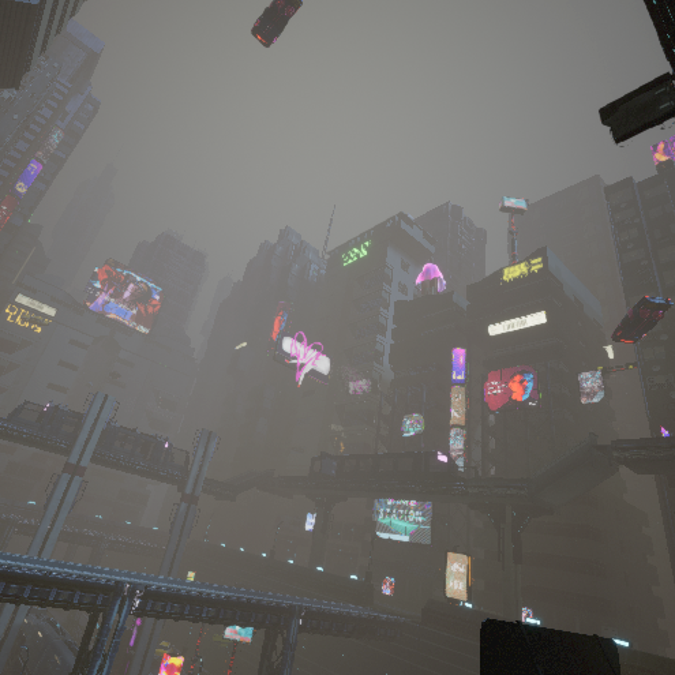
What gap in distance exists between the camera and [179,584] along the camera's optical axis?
30.1m

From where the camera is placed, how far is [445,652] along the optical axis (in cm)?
3848

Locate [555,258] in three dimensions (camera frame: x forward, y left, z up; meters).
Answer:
(61.55, -29.54, 11.04)

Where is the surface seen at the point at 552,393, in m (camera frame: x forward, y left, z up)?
(51.39, -23.89, -6.05)

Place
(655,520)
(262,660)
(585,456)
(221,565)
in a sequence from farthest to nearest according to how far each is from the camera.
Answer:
(655,520)
(221,565)
(585,456)
(262,660)

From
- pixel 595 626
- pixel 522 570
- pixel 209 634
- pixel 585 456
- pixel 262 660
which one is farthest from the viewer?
pixel 209 634

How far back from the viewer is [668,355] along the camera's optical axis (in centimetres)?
4447

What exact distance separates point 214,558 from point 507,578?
152 ft

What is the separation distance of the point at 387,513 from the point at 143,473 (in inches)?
1268

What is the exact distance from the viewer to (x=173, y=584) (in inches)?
1162

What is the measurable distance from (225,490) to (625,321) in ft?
161

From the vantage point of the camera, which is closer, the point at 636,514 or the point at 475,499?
the point at 475,499

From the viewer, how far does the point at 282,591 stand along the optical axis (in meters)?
54.7

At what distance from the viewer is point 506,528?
41.9 metres

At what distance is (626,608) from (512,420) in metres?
19.7

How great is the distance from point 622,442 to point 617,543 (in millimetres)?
18434

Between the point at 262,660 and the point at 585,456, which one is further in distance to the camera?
the point at 585,456

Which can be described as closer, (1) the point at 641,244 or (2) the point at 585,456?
(2) the point at 585,456

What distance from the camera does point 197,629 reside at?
209 ft

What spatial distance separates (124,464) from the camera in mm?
50700

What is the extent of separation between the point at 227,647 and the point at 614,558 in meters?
44.9

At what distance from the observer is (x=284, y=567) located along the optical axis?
56997 millimetres

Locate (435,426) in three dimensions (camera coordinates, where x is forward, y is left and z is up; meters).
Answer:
(63.81, -13.58, -12.29)
